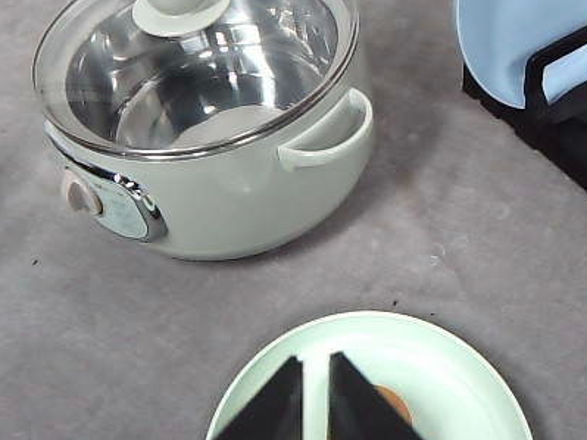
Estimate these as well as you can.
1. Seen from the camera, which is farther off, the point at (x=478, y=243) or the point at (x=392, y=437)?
point at (x=478, y=243)
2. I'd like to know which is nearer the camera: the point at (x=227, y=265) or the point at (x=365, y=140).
point at (x=365, y=140)
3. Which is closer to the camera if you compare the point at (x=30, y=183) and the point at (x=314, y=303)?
point at (x=314, y=303)
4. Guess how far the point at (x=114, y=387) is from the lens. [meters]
0.482
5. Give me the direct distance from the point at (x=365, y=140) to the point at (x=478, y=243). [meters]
0.130
